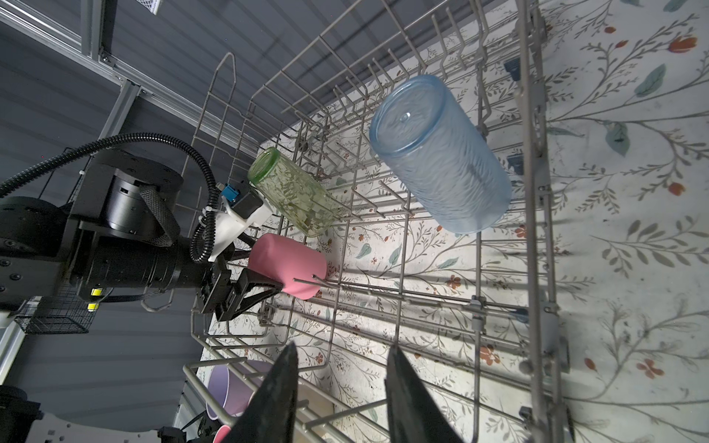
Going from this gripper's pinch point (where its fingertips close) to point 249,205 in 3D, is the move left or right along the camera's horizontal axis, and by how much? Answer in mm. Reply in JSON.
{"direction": "left", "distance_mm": 107}

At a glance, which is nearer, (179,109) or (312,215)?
(312,215)

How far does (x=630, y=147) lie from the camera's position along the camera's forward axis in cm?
22.8

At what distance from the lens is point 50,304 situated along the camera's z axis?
1.770ft

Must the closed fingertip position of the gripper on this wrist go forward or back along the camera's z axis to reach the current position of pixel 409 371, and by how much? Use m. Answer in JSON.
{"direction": "back", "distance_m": 0.017}

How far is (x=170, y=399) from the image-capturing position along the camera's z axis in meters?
0.717

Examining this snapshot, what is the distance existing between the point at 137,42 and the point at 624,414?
0.982 metres

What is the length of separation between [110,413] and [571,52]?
1.120 metres

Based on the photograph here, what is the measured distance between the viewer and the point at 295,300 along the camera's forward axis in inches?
19.65

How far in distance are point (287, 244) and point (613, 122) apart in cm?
39.0

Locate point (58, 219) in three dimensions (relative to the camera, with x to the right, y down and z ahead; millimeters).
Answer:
(-271, 3, 238)

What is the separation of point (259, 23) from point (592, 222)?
61.6 centimetres

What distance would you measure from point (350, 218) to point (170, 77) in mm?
679

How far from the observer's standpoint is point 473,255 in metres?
0.295

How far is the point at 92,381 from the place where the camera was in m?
0.609

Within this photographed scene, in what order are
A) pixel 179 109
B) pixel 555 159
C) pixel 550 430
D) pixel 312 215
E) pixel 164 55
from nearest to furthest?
pixel 550 430 < pixel 555 159 < pixel 312 215 < pixel 164 55 < pixel 179 109

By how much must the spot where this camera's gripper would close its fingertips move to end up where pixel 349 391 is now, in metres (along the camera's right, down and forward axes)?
(0.012, 0.186, 0.261)

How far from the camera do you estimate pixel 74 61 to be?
24.83 inches

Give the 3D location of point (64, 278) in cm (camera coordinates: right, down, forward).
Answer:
(-24.5, 5.2, 22.0)

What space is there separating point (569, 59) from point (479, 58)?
107 mm

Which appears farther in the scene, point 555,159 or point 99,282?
point 555,159

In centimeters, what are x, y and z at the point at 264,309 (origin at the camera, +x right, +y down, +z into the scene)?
(-16.1, 18.2, 51.7)

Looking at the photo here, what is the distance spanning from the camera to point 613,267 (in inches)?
8.43

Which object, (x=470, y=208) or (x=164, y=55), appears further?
(x=164, y=55)

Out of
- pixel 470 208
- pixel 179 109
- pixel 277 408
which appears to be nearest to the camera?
pixel 277 408

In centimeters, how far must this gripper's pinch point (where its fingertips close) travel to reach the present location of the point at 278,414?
3.5

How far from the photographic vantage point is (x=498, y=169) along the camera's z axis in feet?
0.735
